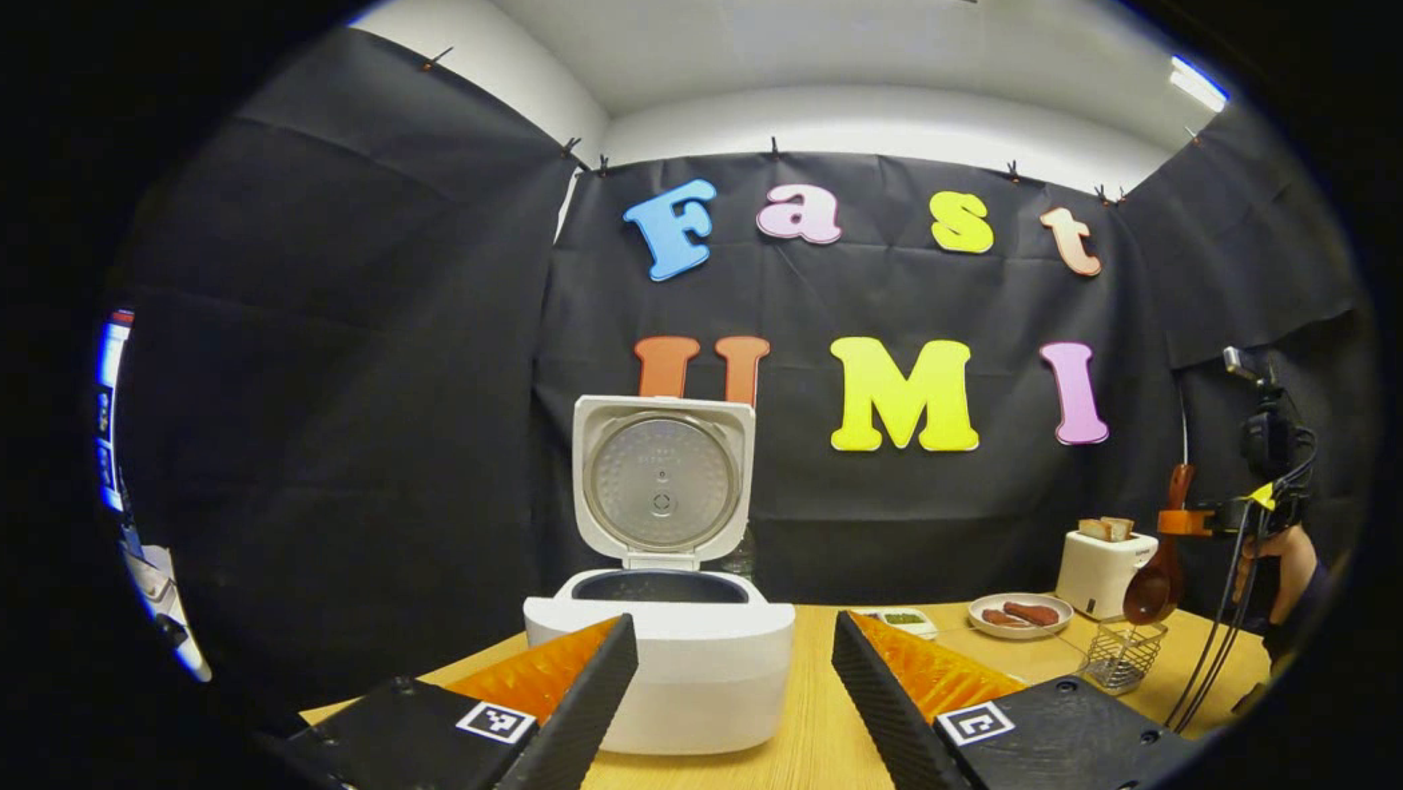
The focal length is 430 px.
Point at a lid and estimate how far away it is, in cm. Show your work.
Pixel: (663, 448)
Edges: (574, 480), (749, 485)
Span in the image = sqrt((749 - 574)**2 + (485 - 480)**2) = 175 px
Real span ~ 22.1 cm
Distance from the camera = focal length * real span / span in the image = 430 * 22.1 / 175 = 54.3 cm
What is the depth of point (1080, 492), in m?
0.790
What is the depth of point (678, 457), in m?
0.520
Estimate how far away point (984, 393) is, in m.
0.862
